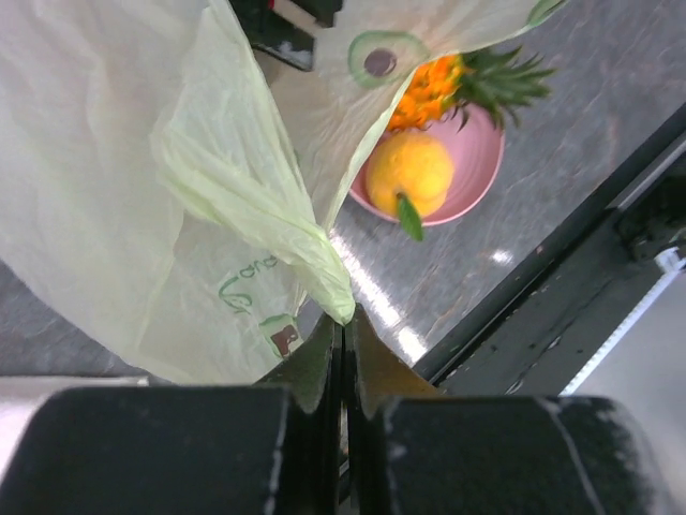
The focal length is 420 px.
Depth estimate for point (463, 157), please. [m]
About 0.445 metres.

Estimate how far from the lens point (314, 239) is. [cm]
About 12.8 centimetres.

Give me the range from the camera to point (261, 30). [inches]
About 8.8 inches.

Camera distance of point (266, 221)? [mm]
About 131 millimetres.

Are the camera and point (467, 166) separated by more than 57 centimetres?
No.

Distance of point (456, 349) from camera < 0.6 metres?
Yes.

